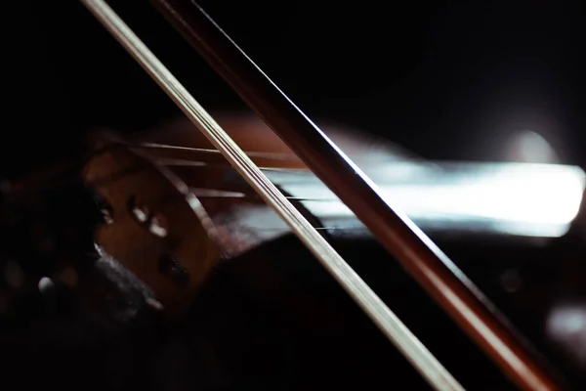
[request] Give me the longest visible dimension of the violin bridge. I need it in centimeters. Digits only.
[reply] 3.9
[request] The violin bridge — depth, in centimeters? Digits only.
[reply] 19.2
